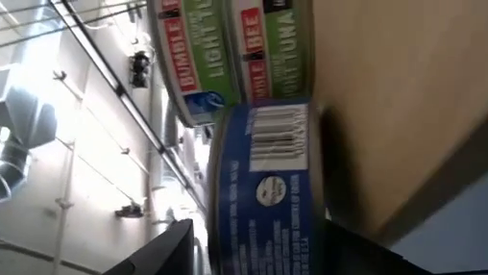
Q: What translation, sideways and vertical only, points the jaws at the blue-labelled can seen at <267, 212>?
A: Right: 0.002 m; up: 0.013 m
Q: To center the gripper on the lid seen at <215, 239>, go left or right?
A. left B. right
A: A
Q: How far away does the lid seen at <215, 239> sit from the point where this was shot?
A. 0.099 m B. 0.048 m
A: A
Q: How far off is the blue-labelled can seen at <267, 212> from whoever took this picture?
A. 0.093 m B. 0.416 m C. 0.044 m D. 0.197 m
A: A
